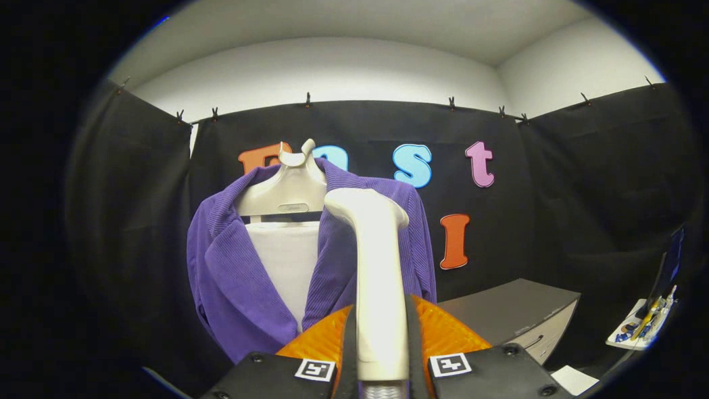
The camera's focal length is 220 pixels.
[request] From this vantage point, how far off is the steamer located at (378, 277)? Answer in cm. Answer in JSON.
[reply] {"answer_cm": 11.4}
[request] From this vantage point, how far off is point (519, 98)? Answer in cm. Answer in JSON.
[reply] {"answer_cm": 167.9}
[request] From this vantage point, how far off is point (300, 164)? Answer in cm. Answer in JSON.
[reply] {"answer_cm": 36.4}
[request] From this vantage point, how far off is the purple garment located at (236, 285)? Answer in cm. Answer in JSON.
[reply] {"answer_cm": 28.3}
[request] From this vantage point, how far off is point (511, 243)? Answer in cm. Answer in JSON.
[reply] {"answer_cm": 107.1}
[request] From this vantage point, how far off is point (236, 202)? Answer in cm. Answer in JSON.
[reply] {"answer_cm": 34.7}
